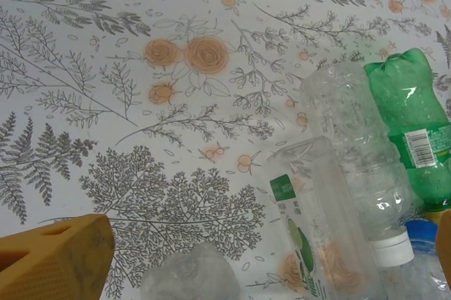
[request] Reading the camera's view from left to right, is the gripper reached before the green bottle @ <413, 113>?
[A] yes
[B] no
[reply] A
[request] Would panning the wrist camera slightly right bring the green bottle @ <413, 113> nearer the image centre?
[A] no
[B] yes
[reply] B
